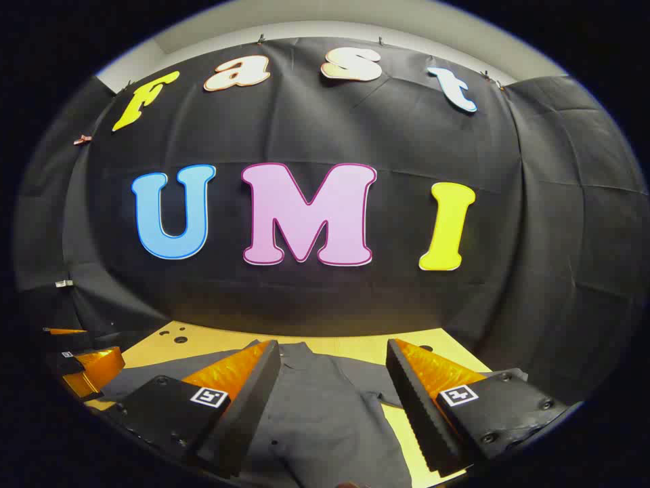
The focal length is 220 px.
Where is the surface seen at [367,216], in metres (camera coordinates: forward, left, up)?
(0.591, -0.117, 0.087)

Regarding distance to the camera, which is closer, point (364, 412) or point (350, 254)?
point (364, 412)

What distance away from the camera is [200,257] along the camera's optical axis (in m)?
0.572

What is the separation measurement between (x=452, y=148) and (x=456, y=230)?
0.314 meters

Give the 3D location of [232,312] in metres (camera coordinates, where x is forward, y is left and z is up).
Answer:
(0.624, 0.299, -0.249)

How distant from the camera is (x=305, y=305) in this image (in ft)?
2.074

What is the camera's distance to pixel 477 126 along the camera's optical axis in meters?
0.551

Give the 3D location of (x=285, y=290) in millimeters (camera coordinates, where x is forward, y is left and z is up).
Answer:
(618, 117, -154)

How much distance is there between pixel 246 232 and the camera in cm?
57.4

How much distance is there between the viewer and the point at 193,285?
0.589m

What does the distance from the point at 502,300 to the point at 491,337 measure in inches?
7.09

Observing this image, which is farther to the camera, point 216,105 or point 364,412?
point 216,105

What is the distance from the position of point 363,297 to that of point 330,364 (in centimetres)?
26.7

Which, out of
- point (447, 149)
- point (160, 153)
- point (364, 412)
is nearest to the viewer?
point (364, 412)

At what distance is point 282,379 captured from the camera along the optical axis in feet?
1.232

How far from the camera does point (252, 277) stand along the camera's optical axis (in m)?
0.603

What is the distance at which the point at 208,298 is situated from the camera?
1.983 ft

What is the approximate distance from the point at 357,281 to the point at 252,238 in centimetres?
33.3

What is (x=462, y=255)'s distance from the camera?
63.9 centimetres

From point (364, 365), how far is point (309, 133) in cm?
68.7

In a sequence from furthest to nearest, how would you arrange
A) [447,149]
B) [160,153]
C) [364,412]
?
[447,149], [160,153], [364,412]

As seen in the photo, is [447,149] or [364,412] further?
[447,149]

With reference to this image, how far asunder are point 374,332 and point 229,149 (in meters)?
0.802
